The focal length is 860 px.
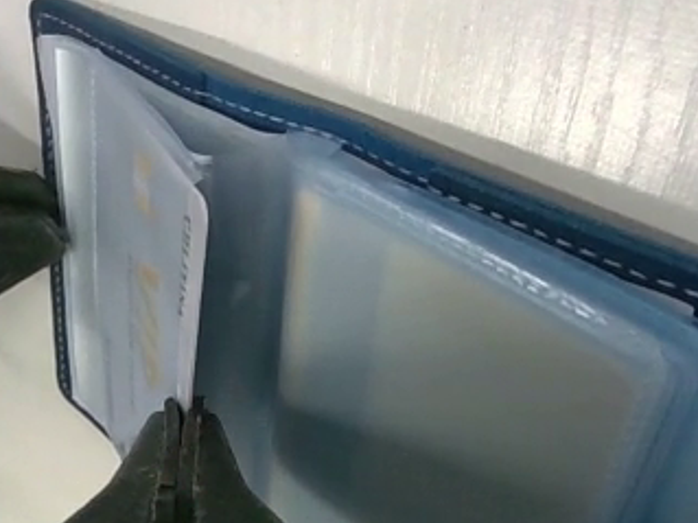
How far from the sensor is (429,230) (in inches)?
4.63

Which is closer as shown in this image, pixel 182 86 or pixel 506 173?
pixel 506 173

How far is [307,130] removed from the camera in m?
0.132

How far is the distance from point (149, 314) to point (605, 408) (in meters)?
0.088

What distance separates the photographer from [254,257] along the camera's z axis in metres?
0.143

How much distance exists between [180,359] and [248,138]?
0.042 m

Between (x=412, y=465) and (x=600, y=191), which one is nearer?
(x=600, y=191)

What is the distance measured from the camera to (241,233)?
143mm

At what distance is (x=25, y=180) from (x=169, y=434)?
0.260 ft

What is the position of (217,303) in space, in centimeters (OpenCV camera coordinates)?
(-2.4, 0.7, 15.2)

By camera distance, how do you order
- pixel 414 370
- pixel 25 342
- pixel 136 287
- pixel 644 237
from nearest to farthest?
pixel 644 237
pixel 414 370
pixel 136 287
pixel 25 342

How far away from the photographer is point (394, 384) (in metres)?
0.130

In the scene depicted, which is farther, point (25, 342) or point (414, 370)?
point (25, 342)

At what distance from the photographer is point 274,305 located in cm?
14.3

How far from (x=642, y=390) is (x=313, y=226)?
0.170 ft

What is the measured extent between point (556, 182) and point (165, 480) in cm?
6.2

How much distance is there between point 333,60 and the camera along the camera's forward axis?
0.423 ft

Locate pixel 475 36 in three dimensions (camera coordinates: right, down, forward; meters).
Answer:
(0.015, -0.028, 0.113)

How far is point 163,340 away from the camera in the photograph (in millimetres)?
159

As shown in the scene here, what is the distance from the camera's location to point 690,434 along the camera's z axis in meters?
0.102

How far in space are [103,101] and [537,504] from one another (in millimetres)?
103

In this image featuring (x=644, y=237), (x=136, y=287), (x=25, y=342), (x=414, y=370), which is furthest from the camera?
(x=25, y=342)

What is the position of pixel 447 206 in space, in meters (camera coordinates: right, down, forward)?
(0.013, -0.007, 0.118)
